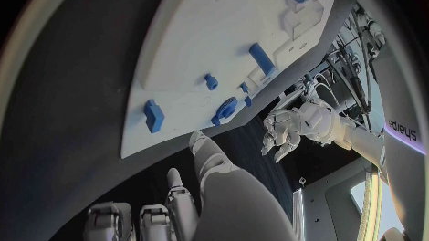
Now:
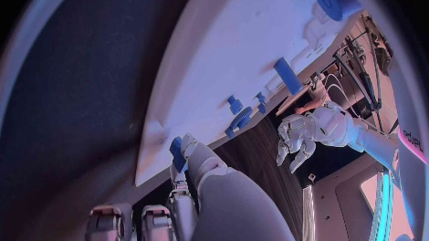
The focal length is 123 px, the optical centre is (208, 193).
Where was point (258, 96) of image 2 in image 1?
[242, 86]
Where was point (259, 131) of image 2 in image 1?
[249, 130]
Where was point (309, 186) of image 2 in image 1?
[300, 190]
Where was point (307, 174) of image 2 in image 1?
[297, 178]
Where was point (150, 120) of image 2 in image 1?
[135, 88]
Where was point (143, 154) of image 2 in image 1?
[128, 122]
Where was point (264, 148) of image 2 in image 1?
[255, 149]
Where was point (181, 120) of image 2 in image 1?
[160, 86]
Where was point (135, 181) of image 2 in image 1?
[121, 153]
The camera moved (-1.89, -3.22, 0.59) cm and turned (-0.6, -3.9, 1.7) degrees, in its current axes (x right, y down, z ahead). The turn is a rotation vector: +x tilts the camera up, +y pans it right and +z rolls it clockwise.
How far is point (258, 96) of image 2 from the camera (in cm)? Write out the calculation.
In image 1: (242, 86)
Lens distortion: too large to triangulate
Depth ≈ 20.2 cm
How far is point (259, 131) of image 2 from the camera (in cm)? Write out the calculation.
In image 1: (249, 130)
Lens distortion: too large to triangulate
Depth ≈ 160.7 cm
